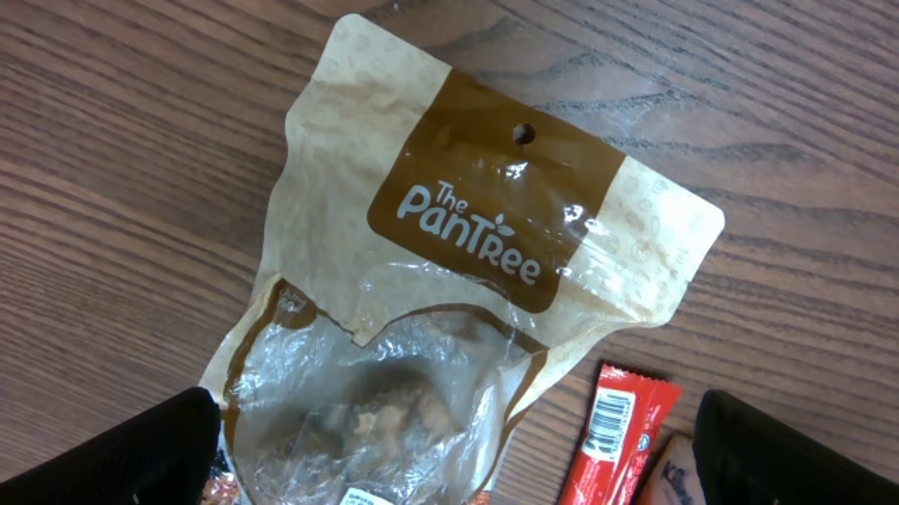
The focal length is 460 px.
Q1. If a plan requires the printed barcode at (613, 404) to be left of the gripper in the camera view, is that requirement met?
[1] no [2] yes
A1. [1] no

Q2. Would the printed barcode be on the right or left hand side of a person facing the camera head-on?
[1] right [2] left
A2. [2] left

